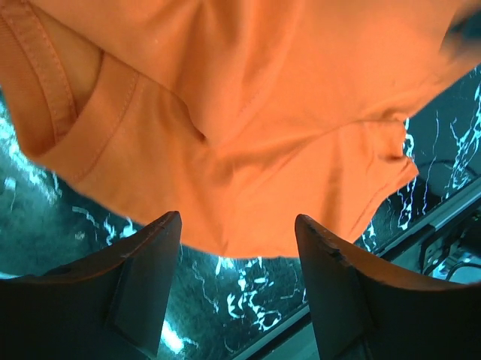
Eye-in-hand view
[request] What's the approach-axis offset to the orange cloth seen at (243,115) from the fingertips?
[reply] 7.2 cm
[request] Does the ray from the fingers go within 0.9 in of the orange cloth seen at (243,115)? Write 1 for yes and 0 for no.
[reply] 1
